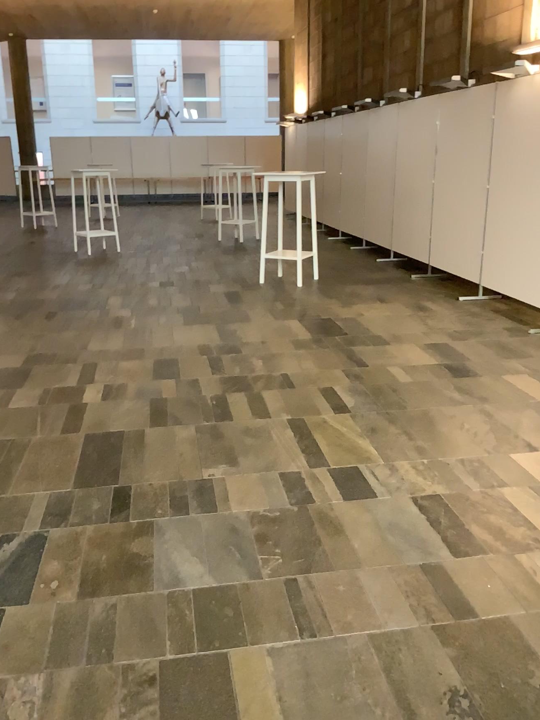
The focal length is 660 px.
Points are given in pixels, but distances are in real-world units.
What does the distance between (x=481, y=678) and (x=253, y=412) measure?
2030 millimetres

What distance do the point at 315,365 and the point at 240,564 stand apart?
2.21 meters

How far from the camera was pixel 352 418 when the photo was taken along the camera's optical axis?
3.56 m

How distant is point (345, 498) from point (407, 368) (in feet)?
5.78

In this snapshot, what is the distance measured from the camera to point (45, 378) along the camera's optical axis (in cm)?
422

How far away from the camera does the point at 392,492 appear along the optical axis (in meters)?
2.79

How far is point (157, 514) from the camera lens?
2647 millimetres

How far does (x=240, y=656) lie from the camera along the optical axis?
1891mm

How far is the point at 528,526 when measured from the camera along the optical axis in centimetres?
252

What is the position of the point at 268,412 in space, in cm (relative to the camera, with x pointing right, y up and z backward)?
(-1, -29, -364)

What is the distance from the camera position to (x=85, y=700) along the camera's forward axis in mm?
1749

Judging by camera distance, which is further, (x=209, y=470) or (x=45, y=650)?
(x=209, y=470)

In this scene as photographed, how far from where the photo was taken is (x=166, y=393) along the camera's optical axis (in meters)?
3.92

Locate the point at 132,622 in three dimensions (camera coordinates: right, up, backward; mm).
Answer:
(-422, -804, -2034)

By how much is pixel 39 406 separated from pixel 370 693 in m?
2.62

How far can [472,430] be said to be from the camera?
3.40 m

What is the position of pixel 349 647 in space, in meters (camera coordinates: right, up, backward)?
(0.23, -0.83, -1.92)

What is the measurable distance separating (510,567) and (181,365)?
2.64m

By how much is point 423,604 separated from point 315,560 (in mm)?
405
